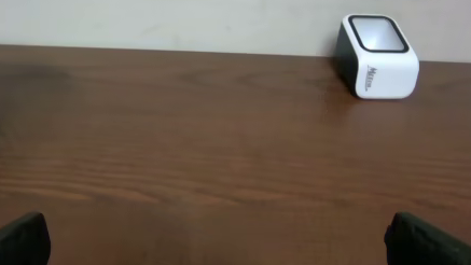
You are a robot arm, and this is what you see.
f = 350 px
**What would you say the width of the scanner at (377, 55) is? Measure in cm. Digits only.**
13.1

